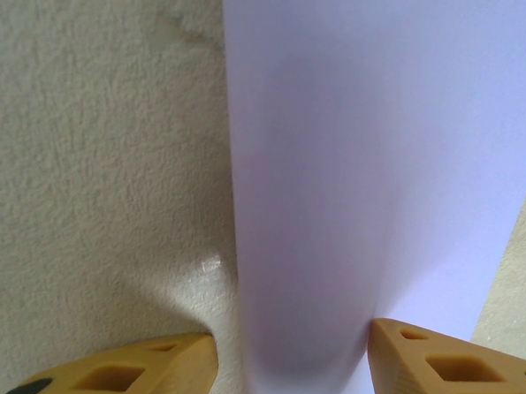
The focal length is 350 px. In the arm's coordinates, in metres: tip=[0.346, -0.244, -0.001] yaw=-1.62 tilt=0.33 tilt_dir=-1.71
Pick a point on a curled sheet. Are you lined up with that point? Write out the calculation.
Curled sheet: at (392, 121)
Spot straight below the gripper: (282, 335)
Offset right in the image ≈ 0.019 m
Offset up in the image ≈ 0.059 m
Image right, in the arm's axes = (cos(yaw), sin(yaw)) = (cos(-1.62), sin(-1.62)) = (-0.049, -0.999)
Image up, in the arm's axes = (-sin(yaw), cos(yaw)) = (0.999, -0.049)
Move = offset right × image right + offset up × image up = 0.019 × (-0.049, -0.999) + 0.059 × (0.999, -0.049) = (0.058, -0.022) m
New position = tip + move = (0.346, -0.244) + (0.058, -0.022) = (0.404, -0.266) m
Distance to move = √(0.058² + (-0.022)²) = 0.062 m
Lined up (within 0.02 m)? 0.062 ≥ 0.02, so no
